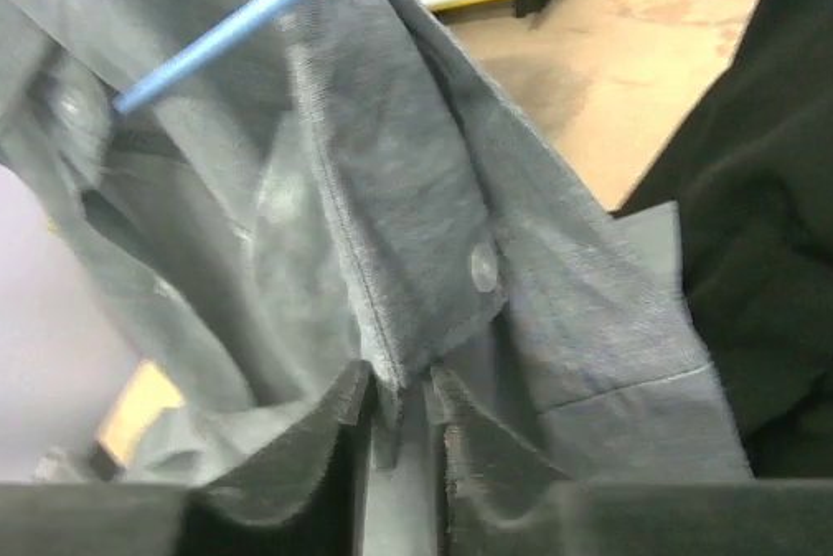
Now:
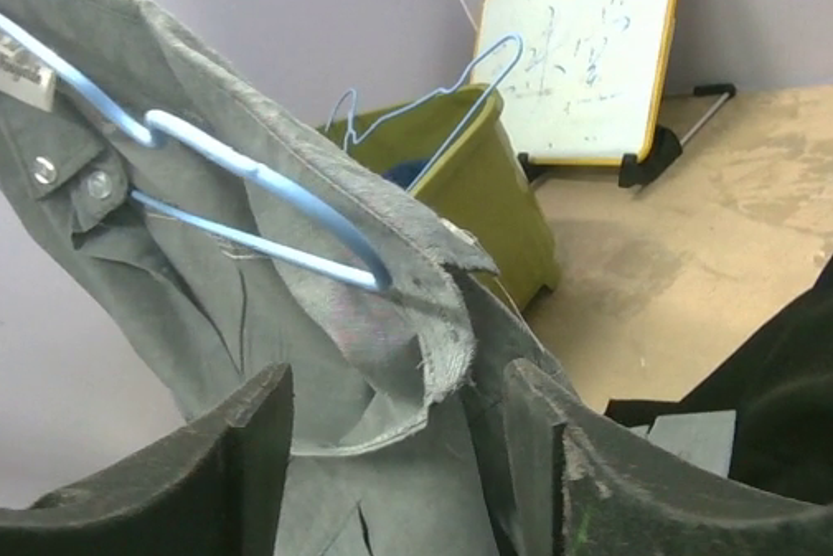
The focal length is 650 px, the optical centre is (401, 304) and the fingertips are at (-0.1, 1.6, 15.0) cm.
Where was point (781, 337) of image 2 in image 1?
[706, 122]
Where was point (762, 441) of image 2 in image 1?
[706, 219]
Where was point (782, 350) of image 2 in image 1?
[710, 133]
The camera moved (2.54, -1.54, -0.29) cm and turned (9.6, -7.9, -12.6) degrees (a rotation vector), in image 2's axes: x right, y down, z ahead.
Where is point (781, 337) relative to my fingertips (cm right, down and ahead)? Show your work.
Same point in image 1: (706, 122)
Lens distortion: small
Corrected for the turn = (706, 122) rotated by (-9.6, 7.9, 12.6) degrees = (837, 309)
Parallax in x = 837 − 781 = 56 px
Pixels from centre = 837 − 401 = 436 px
Depth = (focal length × move right − pixels from centre × move ahead) ÷ parallax = (650 × 2.54 − 436 × (-0.29)) ÷ 56 = (1651 − (-126.44)) ÷ 56 = 1777.44 ÷ 56 = 31.7 cm
Right of the camera ≈ 18.7 cm
Down from the camera ≈ 1.6 cm
From the fingertips = (right, down, depth) − fingertips = (18.7, 1.6, 31.7) − (-0.1, 1.6, 15.0) = (18.8, 0.0, 16.7) cm
Would the fingertips close on that exact spot? no
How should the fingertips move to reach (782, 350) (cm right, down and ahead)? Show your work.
Same point in image 1: (710, 133)
Lens distortion: small
Corrected for the turn = (710, 133) rotated by (-9.6, 7.9, 12.6) degrees = (840, 321)
Parallax in x = 840 − 782 = 58 px
Pixels from centre = 840 − 401 = 439 px
Depth = (focal length × move right − pixels from centre × move ahead) ÷ parallax = (650 × 2.54 − 439 × (-0.29)) ÷ 58 = (1651 − (-127.31)) ÷ 58 = 1778.31 ÷ 58 = 30.7 cm
Right of the camera ≈ 18.2 cm
Down from the camera ≈ 2.2 cm
From the fingertips = (right, down, depth) − fingertips = (18.2, 2.2, 30.7) − (-0.1, 1.6, 15.0) = (18.3, 0.6, 15.7) cm
Would the fingertips close on that exact spot? no
